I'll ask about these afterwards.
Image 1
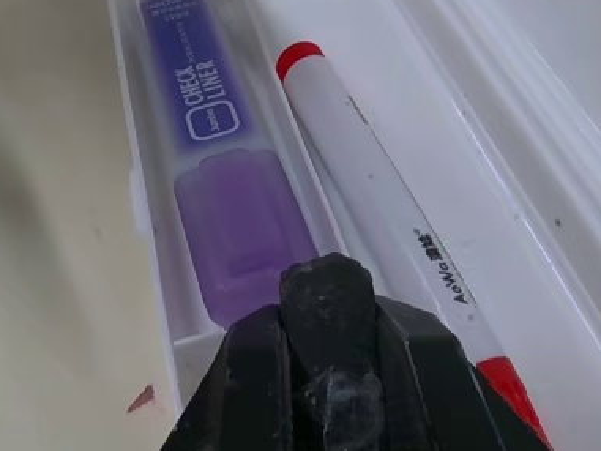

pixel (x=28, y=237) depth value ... 6.2in.
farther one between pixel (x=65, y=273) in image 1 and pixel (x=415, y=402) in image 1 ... Pixel (x=65, y=273) in image 1.
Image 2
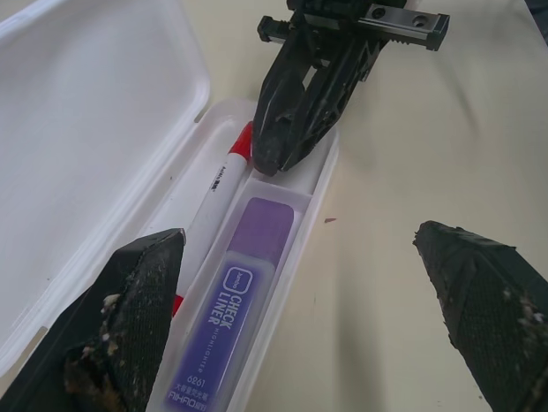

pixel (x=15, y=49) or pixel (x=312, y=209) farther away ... Pixel (x=312, y=209).
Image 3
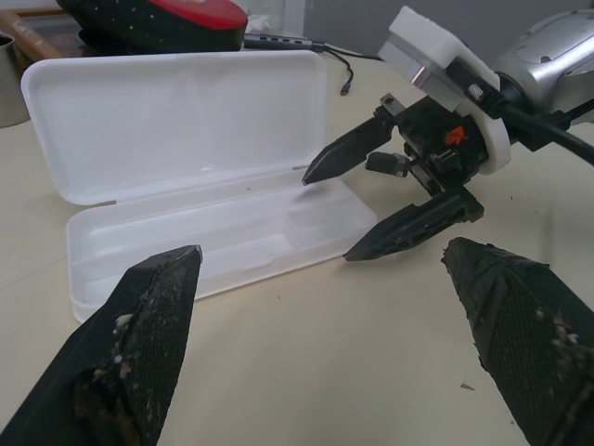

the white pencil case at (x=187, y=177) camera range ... 11.0in.
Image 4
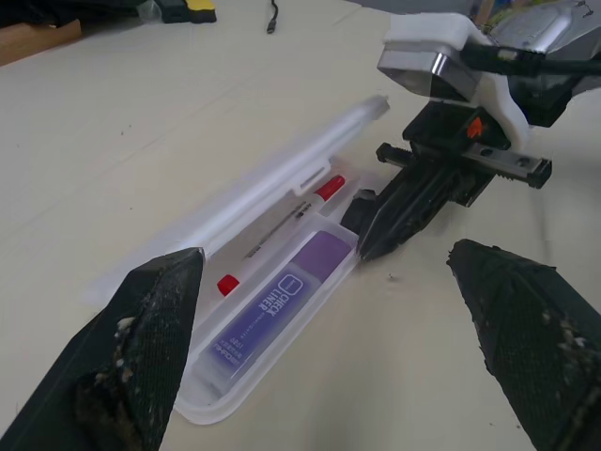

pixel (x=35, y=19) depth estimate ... 16.4in.
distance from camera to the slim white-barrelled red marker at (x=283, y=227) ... 10.2in.
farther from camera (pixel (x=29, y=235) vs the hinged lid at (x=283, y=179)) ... Pixel (x=29, y=235).
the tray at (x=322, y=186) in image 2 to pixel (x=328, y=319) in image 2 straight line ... 3.0in.
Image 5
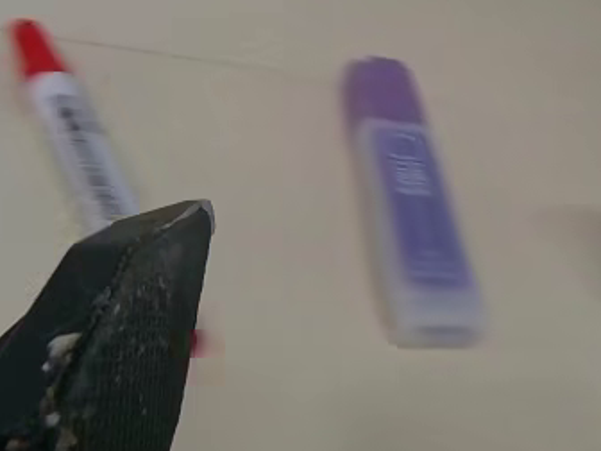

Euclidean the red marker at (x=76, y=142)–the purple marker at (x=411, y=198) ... 3.9in.
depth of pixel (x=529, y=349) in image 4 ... 2.8in.
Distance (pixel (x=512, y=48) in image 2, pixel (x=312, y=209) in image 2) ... 9.1in.
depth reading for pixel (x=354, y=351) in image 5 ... 7.6in.
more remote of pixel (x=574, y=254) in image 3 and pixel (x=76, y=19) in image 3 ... Pixel (x=76, y=19) in image 3.
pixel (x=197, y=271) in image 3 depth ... 3.9in.
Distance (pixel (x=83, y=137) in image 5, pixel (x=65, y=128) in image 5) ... 0.3in.
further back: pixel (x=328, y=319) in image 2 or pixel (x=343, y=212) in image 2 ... Pixel (x=343, y=212) in image 2.
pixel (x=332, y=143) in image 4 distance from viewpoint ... 8.6in.
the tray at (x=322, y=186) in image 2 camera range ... 8.1in.
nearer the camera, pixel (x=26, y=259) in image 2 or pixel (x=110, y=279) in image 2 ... Pixel (x=110, y=279) in image 2.
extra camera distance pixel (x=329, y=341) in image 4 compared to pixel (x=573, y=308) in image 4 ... 5.6in.
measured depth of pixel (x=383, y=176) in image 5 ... 8.7in.
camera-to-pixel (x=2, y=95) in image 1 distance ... 7.4in.
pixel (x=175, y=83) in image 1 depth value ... 6.5in.
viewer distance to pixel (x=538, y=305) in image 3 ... 2.6in.
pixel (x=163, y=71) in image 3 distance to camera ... 9.2in.
